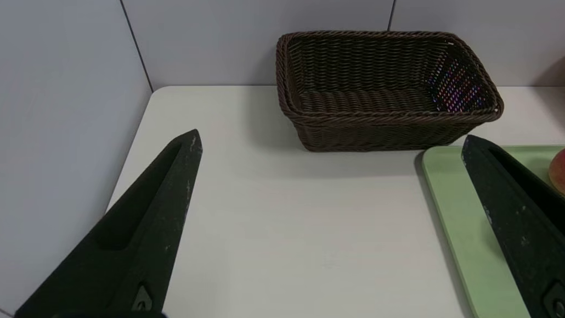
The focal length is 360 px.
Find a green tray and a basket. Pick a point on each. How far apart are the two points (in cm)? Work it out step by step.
Green tray: at (498, 307), depth ≈ 37.7 cm
Basket: at (388, 90), depth ≈ 61.2 cm
Difference across the image ≈ 28.1 cm
Depth difference = 61.2 − 37.7 = 23.5 cm
Total distance = √(difference across the image² + depth difference²) = √(28.1² + 23.5²) = 36.6 cm
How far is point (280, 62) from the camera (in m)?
0.493
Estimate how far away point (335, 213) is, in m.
0.455
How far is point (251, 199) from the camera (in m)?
0.466
